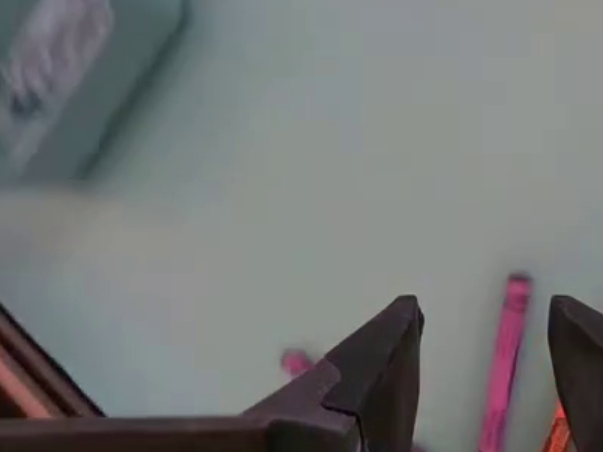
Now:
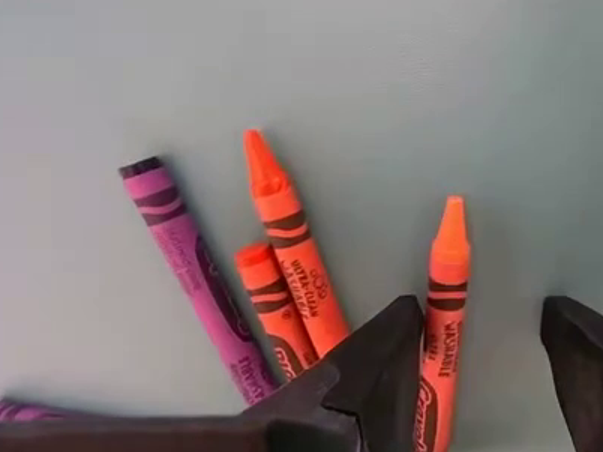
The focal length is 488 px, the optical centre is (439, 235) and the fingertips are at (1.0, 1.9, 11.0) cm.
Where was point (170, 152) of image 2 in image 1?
[530, 269]
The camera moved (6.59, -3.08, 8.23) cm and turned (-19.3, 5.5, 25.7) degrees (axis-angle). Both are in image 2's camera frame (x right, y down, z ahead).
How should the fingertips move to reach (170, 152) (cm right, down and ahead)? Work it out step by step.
Match in image 1: (530, 269)
Lens distortion: small
Without the rotation = (530, 269) rotated by (19.3, -5.5, -25.7) degrees = (455, 73)
Parallax in x = 455 - 170 = 285 px
Pixels from centre = 455 - 439 = 16 px
Depth = (focal length * move right - pixels from centre * move ahead) / parallax = (488 * 6.59 - 16 * 8.23) / 285 = (3215.92 - 131.68) / 285 = 3084.24 / 285 = 10.8 cm
Right of the camera = (x - centre x) * depth / focal length = (170 - 439) * 10.8 / 488 = -6.0 cm
Down from the camera = (y - centre y) * depth / focal length = (152 - 235) * 10.8 / 488 = -1.8 cm
Offset = (right, down, depth) - fingertips = (-6.0, -1.8, 10.8) - (1.0, 1.9, 11.0) = (-7.0, -3.7, -0.2) cm
Between the fingers? no
